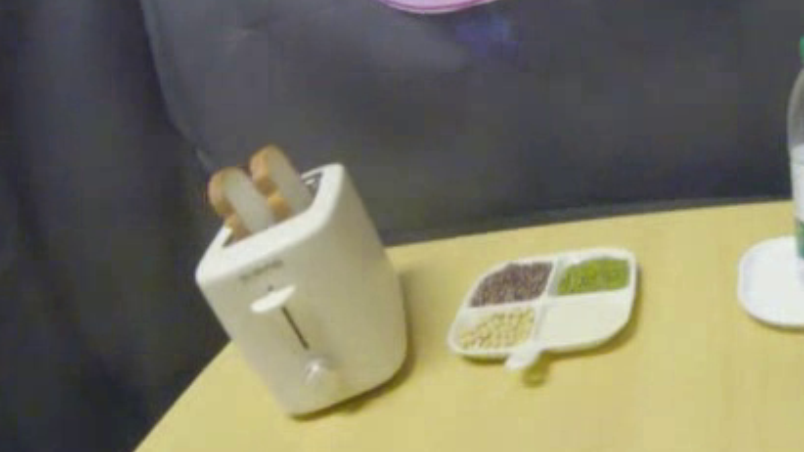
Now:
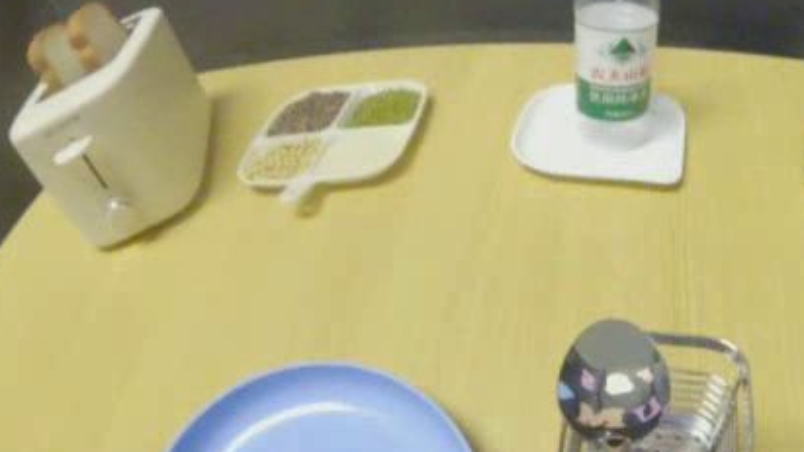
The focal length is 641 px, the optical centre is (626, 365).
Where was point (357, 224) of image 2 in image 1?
[593, 389]
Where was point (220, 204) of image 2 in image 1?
[428, 375]
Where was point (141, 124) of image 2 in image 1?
[345, 279]
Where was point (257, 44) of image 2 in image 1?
[436, 219]
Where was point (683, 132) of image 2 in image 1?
out of view
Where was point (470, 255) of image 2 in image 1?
[733, 408]
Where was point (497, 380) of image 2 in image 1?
out of view
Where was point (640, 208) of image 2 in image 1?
out of view
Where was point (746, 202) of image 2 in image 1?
out of view
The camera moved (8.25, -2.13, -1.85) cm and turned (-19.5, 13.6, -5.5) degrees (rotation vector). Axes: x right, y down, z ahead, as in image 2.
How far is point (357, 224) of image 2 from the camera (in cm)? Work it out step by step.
In image 1: (593, 389)
Lens distortion: too large to triangulate
Depth by eye: about 44.8 cm
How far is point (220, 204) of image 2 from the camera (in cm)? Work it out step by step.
In image 1: (428, 375)
Lens distortion: too large to triangulate
Depth by eye: about 46.2 cm
